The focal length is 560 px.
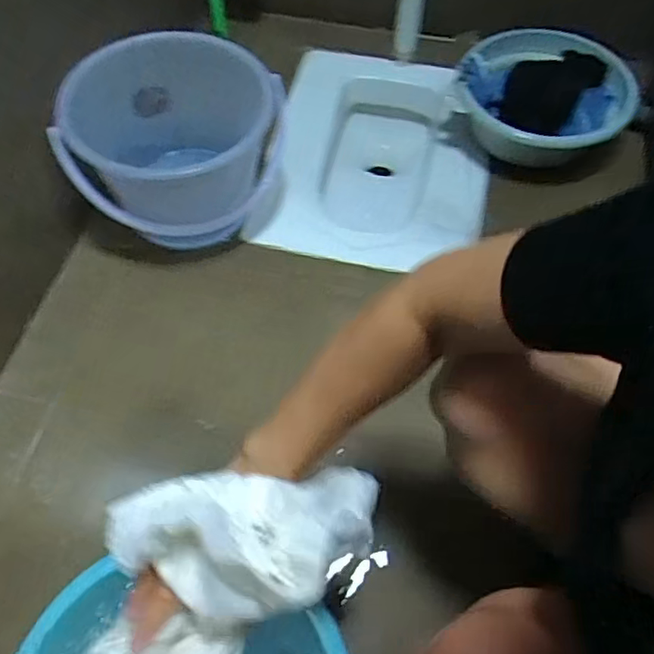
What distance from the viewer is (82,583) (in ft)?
1.94

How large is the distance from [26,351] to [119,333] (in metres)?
0.13

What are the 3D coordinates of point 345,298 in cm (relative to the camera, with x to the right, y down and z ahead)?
(3.0, -4.6, 92.2)

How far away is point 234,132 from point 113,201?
29.8cm

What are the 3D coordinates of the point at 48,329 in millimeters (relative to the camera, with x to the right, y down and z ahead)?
(-413, 4, 822)

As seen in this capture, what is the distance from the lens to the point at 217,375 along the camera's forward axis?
861mm

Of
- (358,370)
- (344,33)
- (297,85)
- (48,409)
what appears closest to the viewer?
(358,370)

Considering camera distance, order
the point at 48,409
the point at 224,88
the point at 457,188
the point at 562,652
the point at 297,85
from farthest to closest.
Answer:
1. the point at 297,85
2. the point at 457,188
3. the point at 224,88
4. the point at 48,409
5. the point at 562,652

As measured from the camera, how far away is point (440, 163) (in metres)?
1.08

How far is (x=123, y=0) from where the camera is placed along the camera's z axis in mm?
1274

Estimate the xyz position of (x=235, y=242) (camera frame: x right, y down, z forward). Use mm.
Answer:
(-160, -146, 976)

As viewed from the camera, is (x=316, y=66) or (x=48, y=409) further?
(x=316, y=66)

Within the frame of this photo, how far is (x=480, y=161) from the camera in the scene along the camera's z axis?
105.1cm

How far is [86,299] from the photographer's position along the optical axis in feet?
2.77

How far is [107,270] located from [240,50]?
1.331 feet

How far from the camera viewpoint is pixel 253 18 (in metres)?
1.24

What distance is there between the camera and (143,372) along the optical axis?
84.7 cm

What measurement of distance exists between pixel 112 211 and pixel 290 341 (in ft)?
1.11

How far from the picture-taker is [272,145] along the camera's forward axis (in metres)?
1.09

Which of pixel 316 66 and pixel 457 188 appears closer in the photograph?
pixel 457 188

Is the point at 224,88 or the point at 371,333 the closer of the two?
the point at 371,333

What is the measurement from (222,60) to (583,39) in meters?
0.63

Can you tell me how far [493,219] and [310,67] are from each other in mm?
500
